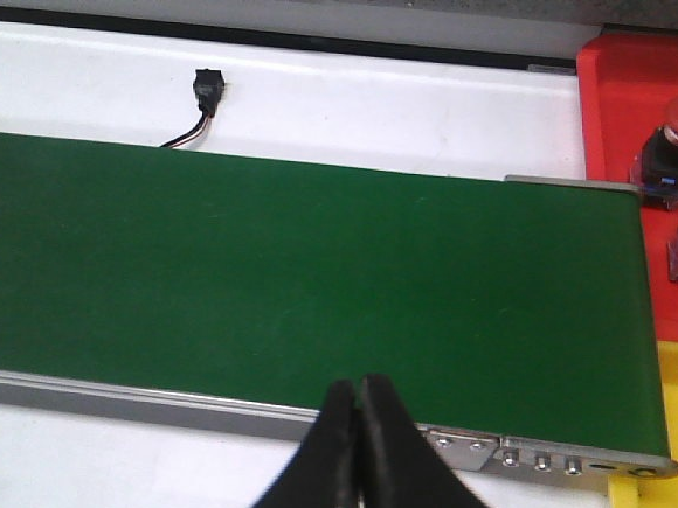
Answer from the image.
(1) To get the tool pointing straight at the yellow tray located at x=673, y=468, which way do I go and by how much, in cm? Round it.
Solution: right by 14; down by 10
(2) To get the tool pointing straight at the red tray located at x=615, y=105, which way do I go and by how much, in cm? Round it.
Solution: right by 20; up by 3
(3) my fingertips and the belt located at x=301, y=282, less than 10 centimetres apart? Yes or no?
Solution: No
